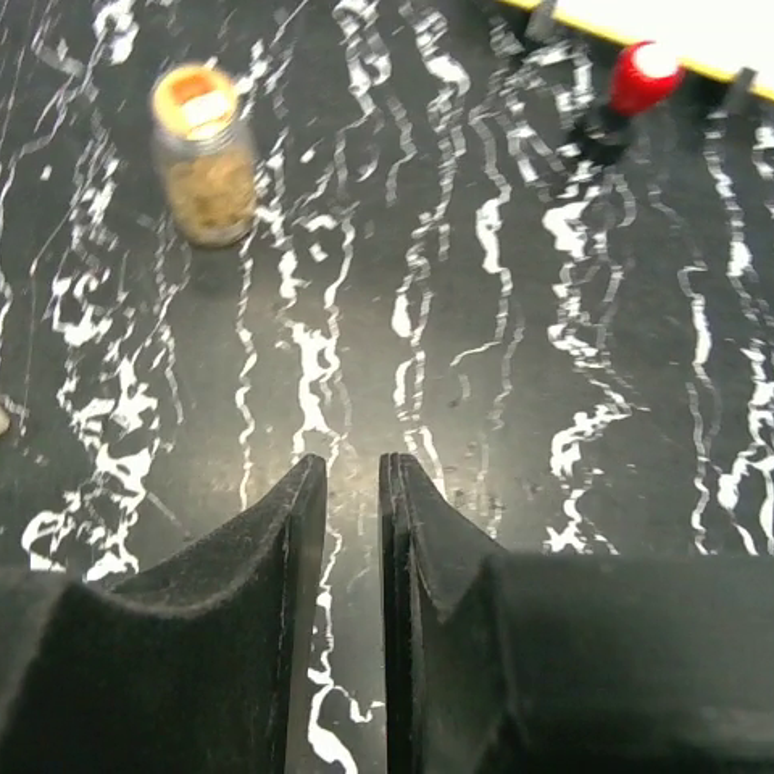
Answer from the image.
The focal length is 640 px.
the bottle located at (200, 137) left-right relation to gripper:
left
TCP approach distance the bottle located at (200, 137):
19.5 cm
